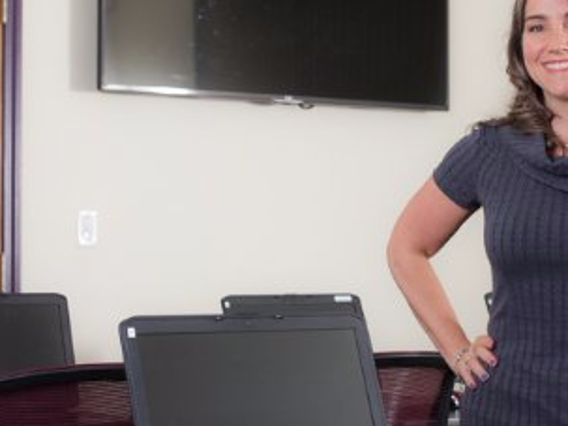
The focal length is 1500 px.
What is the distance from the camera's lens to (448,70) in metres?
5.61

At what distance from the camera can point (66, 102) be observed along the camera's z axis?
4.81m

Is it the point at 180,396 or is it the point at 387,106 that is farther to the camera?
the point at 387,106

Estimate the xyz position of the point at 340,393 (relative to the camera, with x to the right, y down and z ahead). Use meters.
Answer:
(0.07, 0.24, 1.98)

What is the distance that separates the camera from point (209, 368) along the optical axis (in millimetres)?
1874

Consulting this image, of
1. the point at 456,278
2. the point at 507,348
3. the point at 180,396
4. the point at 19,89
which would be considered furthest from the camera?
the point at 456,278

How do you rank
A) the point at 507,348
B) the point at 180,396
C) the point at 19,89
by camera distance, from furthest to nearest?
the point at 19,89 → the point at 507,348 → the point at 180,396

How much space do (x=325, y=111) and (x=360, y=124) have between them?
159 mm

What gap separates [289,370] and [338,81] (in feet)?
11.1

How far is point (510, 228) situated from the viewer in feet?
7.31

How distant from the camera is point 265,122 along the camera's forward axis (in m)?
5.20

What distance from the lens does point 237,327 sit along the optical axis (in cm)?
194

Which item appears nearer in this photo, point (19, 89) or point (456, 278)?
point (19, 89)

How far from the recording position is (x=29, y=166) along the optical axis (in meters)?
4.73

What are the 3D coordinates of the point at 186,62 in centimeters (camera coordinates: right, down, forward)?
(-32, -49, 493)

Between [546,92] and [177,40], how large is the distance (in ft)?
9.03

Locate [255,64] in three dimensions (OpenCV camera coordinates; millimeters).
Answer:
(-95, -503, 5090)

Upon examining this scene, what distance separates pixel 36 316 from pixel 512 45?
6.04 ft

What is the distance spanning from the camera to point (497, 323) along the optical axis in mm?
2278

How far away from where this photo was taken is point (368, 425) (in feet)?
6.51

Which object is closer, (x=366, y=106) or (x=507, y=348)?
(x=507, y=348)

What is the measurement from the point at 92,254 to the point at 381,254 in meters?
1.14

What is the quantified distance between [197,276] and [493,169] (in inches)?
110
